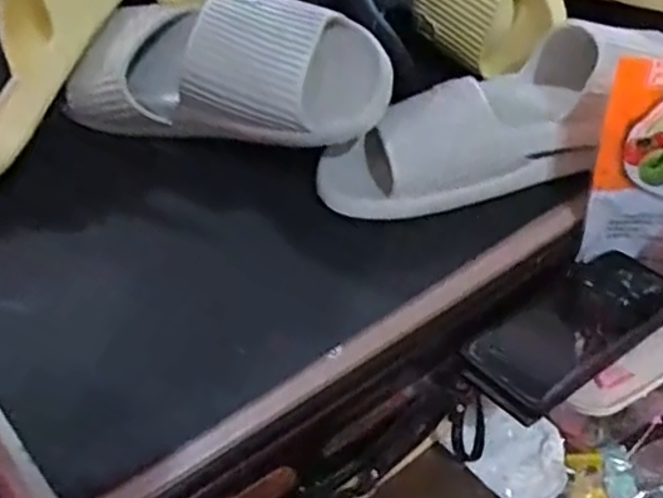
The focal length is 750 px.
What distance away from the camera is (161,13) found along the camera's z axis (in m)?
0.653

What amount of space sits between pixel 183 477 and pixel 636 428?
1.019 feet

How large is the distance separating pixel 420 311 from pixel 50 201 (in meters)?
0.310

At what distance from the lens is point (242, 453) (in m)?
0.463

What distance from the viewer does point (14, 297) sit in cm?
60.4

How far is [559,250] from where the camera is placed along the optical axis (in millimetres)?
560

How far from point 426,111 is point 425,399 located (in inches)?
8.19

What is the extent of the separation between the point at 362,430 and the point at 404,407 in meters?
0.034

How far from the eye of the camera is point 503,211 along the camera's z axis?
625mm

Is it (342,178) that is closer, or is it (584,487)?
(584,487)

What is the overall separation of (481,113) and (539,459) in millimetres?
252

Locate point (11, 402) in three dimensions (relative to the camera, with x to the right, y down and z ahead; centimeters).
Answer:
(-21.9, 11.0, 57.0)

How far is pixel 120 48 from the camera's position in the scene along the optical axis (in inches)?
24.91

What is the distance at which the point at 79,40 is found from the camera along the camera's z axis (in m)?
0.667

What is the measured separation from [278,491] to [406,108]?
0.284m

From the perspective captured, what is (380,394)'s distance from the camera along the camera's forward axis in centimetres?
51.3

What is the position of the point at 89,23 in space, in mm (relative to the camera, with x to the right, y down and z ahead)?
(-184, -175, 670)

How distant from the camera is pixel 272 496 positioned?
505 mm

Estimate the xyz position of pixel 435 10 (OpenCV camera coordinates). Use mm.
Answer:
(94, -202, 668)
